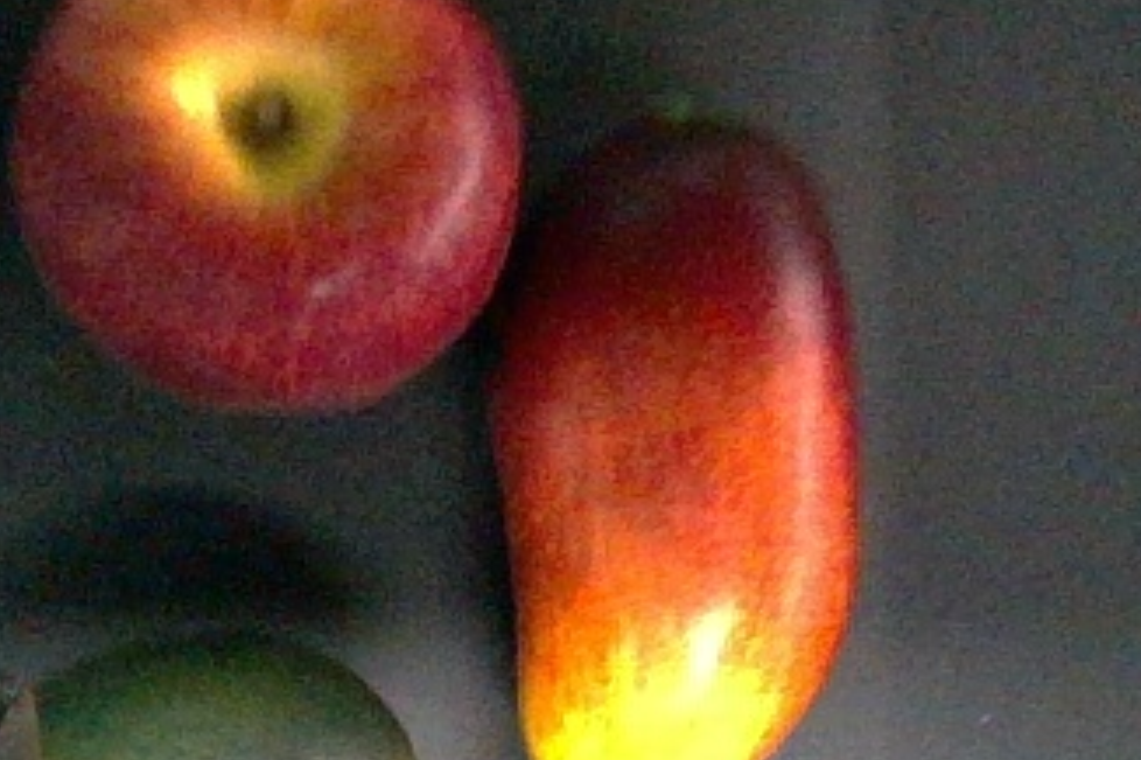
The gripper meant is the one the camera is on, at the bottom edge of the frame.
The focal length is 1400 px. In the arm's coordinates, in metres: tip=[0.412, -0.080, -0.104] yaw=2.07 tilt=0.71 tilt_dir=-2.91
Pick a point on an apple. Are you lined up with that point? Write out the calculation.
Apple: pixel (264, 131)
Where the gripper would land, going straight down: (389, 684)
Offset right in the picture ≈ -0.023 m
Offset up in the picture ≈ 0.065 m
Picture right, in the arm's axes = (cos(yaw), sin(yaw)) = (cos(2.07), sin(2.07)) = (-0.479, 0.878)
Picture up, in the arm's axes = (-sin(yaw), cos(yaw)) = (-0.878, -0.479)
Move = offset right × picture right + offset up × picture up = -0.023 × (-0.479, 0.878) + 0.065 × (-0.878, -0.479) = (-0.046, -0.051) m
Goal = tip + move = (0.412, -0.080) + (-0.046, -0.051) = (0.366, -0.131) m
Length of the move = √((-0.046)² + (-0.051)²) = 0.069 m
Lined up (within 0.02 m)? 0.069 ≥ 0.02, so no
